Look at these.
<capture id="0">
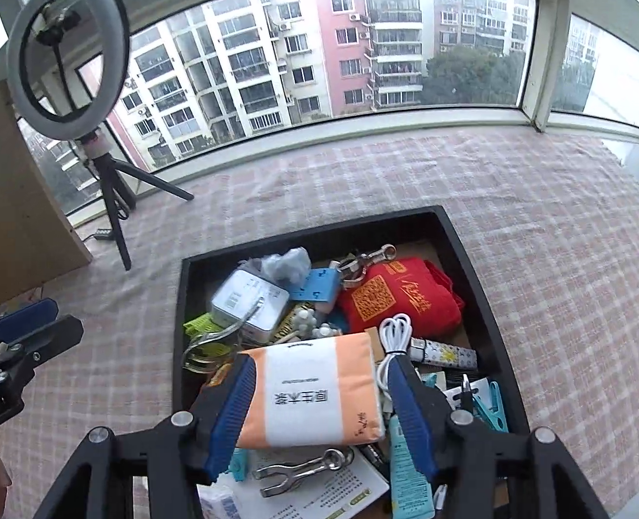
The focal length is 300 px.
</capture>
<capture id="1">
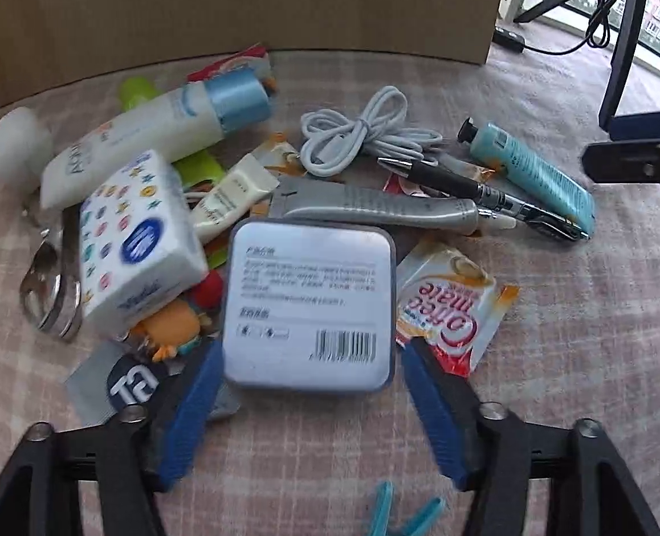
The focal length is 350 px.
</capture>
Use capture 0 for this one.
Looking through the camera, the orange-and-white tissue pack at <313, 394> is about 19.4 cm away.
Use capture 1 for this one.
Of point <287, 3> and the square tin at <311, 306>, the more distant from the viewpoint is point <287, 3>.
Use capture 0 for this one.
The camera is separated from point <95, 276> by 42.5 cm.
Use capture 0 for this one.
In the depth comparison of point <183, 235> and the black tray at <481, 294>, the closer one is the black tray at <481, 294>.
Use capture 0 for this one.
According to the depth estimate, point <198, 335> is 27.3 cm from the camera.
